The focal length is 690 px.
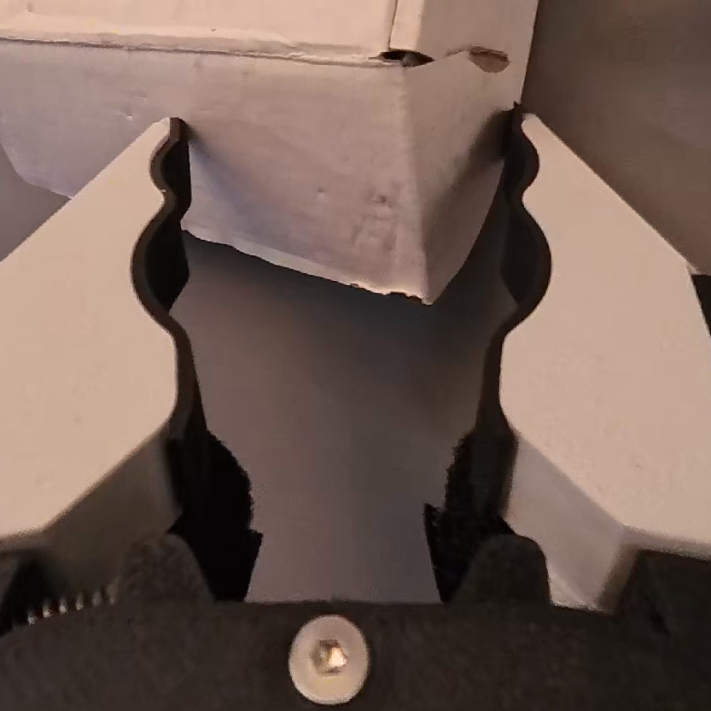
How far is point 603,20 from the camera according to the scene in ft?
0.448

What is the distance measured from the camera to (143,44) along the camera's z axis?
135 millimetres

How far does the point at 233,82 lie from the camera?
12.7cm

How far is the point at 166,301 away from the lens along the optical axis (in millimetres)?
108

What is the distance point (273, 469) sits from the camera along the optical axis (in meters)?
0.206

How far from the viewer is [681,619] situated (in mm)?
64

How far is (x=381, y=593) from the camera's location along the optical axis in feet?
0.628

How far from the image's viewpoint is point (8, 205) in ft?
0.860

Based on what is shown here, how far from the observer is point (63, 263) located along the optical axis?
0.304ft
